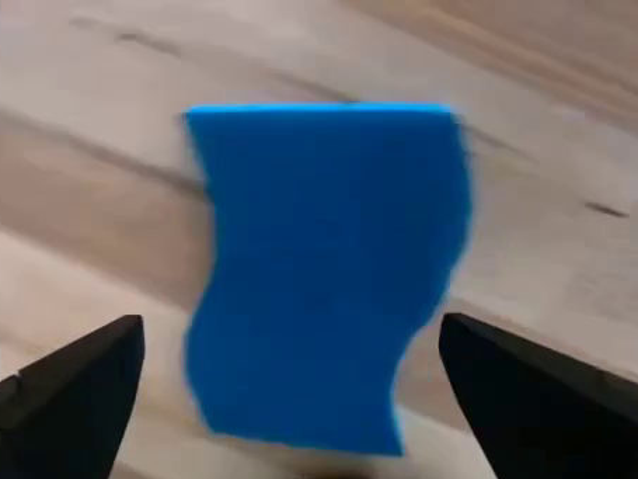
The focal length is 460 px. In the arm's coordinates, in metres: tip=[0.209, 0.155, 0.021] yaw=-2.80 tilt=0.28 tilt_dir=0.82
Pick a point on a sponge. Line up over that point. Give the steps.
Sponge: at (326, 267)
Spot straight below the gripper: (317, 271)
Error right in the picture ≈ 0.003 m
Error up in the picture ≈ 0.001 m
Picture right, in the arm's axes = (cos(yaw), sin(yaw)) = (cos(-2.80), sin(-2.80)) = (-0.942, -0.335)
Picture up, in the arm's axes = (-sin(yaw), cos(yaw)) = (0.335, -0.942)
Move = error right × picture right + error up × picture up = 0.003 × (-0.942, -0.335) + 0.001 × (0.335, -0.942) = (-0.002, -0.002) m
New position = tip + move = (0.209, 0.155) + (-0.002, -0.002) = (0.207, 0.153) m
Distance to move = √((-0.002)² + (-0.002)²) = 0.003 m
Lined up to begin with (within 0.02 m)? 0.003 < 0.02, so yes
